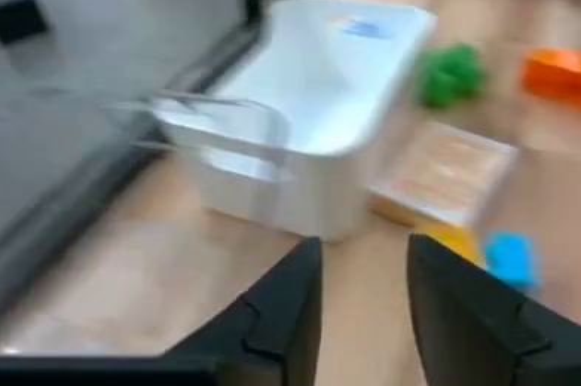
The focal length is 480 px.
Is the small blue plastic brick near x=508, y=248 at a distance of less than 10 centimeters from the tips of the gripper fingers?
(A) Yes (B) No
(B)
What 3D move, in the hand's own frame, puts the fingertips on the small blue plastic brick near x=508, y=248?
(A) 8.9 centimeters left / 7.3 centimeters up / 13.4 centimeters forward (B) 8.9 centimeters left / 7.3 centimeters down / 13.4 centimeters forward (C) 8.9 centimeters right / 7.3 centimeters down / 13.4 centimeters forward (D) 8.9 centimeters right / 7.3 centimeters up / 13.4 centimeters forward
(C)
